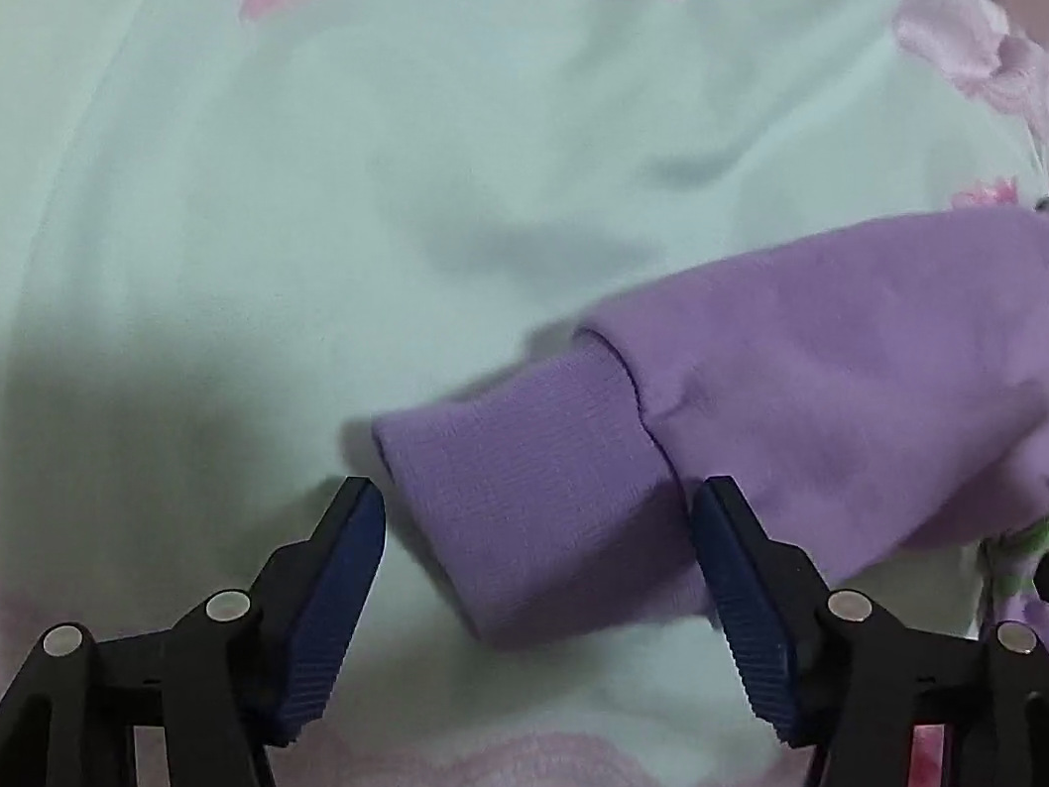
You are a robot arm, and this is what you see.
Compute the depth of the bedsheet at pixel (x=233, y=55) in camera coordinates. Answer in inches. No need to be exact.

5 inches.

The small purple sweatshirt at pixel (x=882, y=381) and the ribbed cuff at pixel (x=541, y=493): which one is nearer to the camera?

The ribbed cuff.

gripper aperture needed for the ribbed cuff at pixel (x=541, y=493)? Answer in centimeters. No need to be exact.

5 centimeters.

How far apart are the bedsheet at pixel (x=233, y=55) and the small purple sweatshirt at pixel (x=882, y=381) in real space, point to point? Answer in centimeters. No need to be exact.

18 centimeters.

